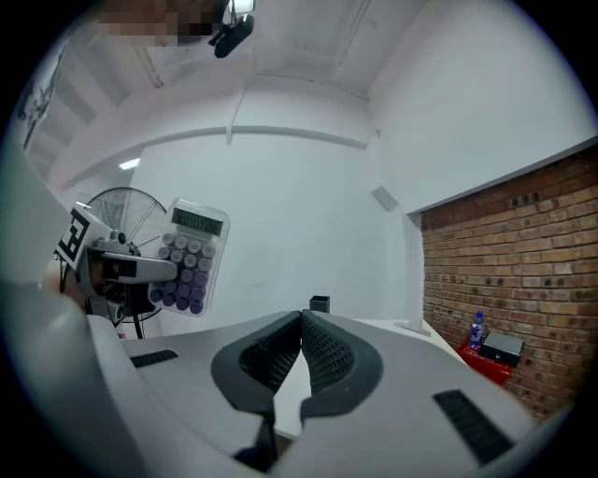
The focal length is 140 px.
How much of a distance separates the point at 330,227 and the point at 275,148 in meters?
0.853

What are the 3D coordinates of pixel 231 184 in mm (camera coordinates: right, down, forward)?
(-554, -441, 1029)

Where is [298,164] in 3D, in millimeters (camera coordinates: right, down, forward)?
(-14, -645, 1139)

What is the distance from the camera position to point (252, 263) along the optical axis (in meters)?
0.978

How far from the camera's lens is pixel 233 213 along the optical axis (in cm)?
100.2

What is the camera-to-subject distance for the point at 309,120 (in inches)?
45.74

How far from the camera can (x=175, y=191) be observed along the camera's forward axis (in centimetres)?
94.9

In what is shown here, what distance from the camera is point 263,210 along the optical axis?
3.412ft

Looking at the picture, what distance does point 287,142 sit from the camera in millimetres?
1156

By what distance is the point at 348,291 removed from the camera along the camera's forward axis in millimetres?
1052

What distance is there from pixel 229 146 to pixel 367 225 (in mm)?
1436

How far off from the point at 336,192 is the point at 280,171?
0.508 metres

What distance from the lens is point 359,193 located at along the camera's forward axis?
3.909 feet

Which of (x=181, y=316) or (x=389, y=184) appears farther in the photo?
(x=389, y=184)

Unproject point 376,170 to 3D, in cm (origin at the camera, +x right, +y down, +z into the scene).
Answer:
(70.7, -64.1, 114.5)

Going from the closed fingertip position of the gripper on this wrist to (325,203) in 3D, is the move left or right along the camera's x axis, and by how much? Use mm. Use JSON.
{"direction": "right", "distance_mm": 216}

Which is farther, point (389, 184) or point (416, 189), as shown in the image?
point (389, 184)

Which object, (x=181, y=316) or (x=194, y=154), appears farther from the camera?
(x=194, y=154)

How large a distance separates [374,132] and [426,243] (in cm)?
133.6

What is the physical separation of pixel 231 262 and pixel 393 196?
1.425 metres

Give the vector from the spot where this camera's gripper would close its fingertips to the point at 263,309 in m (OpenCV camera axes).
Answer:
(-0.261, 0.458, 0.836)

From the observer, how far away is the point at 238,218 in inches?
39.54

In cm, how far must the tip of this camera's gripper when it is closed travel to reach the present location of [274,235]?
94.2

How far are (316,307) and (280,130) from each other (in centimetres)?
147.1

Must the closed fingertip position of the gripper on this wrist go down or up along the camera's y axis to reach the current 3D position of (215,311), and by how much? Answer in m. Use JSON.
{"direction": "down", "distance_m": 0.483}
